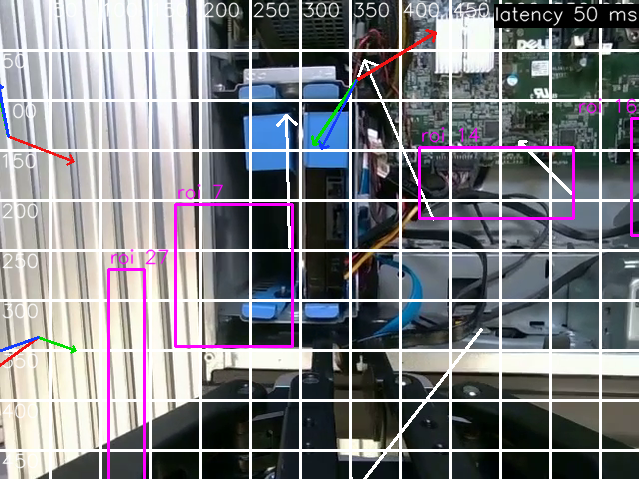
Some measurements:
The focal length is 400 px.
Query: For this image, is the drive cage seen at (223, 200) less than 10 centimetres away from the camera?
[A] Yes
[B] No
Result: B
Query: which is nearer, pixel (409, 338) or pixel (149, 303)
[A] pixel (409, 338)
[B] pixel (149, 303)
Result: A
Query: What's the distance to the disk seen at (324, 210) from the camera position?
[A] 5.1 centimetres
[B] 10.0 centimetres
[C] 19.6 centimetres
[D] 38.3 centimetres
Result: C
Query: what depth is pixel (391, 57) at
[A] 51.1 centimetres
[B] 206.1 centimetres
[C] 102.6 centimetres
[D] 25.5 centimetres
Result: D
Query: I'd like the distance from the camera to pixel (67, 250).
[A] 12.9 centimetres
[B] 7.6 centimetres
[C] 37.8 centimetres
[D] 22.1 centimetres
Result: C
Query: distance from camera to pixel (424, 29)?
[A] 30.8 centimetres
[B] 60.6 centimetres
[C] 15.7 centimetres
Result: A
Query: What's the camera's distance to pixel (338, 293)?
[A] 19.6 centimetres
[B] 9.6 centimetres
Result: A
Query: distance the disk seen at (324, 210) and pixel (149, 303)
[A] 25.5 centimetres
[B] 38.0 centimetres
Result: A
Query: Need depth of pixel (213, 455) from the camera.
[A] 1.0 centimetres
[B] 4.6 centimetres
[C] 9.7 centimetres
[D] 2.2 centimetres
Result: C
